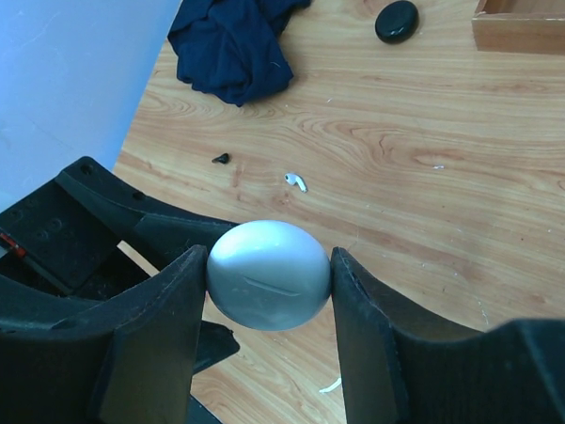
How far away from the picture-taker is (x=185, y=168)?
57.9 cm

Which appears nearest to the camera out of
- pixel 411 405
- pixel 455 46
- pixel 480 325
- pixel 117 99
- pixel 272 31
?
pixel 411 405

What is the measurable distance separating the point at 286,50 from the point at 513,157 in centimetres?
33.4

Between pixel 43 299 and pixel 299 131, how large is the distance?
1.222ft

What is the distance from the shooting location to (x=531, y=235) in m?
0.303

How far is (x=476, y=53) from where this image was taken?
1.201 feet

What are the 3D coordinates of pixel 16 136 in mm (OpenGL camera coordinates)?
(-437, 124, -597)

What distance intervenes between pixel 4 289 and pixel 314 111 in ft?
1.271

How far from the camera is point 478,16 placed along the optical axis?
323 millimetres

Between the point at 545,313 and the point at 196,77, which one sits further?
the point at 196,77

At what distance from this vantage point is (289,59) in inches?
20.12

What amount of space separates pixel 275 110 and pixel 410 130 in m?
0.192

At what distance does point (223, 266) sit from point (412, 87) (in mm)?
350

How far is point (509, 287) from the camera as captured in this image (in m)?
0.304

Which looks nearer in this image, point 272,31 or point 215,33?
point 272,31

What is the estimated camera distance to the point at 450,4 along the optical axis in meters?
0.394

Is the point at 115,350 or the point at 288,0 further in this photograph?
the point at 288,0

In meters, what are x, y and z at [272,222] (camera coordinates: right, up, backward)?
(-0.004, -0.004, -0.135)

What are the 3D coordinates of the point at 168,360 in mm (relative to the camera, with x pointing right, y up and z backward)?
(-31, -40, -98)

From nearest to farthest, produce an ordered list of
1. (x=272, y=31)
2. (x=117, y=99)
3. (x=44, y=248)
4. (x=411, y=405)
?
(x=411, y=405) → (x=44, y=248) → (x=272, y=31) → (x=117, y=99)

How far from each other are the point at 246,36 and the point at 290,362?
1.319 feet

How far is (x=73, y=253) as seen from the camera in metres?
0.187

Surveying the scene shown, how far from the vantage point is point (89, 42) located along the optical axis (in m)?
0.638
